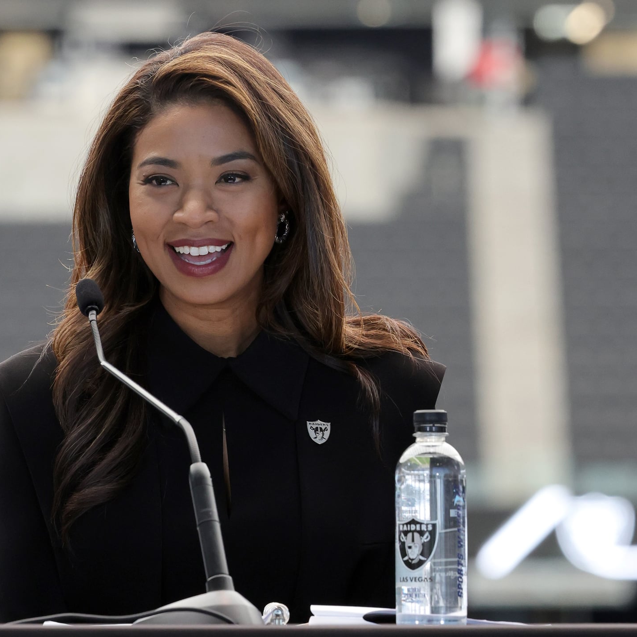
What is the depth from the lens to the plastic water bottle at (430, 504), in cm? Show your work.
Opposite edges: (432, 409), (430, 625)
True size parallel to the image plane ≈ 16.5 cm
Apparent size = √((432 - 430)² + (625 - 409)²) = 216 px
Focal length ≈ 6290 px
Distance from the camera = focal length × true size / apparent size = 6290 × 16.5 / 216 = 480.5 cm
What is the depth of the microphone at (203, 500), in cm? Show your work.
Opposite edges: (88, 278), (149, 624)
True size parallel to the image plane ≈ 26.7 cm
Apparent size = √((149 - 88)² + (624 - 278)²) = 351 px
Distance from the camera = focal length × true size / apparent size = 6290 × 26.7 / 351 = 478.5 cm
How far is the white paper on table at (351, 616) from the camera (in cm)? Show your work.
Opposite edges: (311, 615), (394, 615)
True size parallel to the image plane ≈ 6.4 cm
Apparent size = 394 - 311 = 83 px
Distance from the camera = focal length × true size / apparent size = 6290 × 6.4 / 83 = 485.0 cm
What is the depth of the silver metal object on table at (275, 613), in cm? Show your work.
Opposite edges: (262, 615), (289, 615)
True size parallel to the image plane ≈ 2.1 cm
Apparent size = 289 - 262 = 27 px
Distance from the camera = focal length × true size / apparent size = 6290 × 2.1 / 27 = 489.2 cm
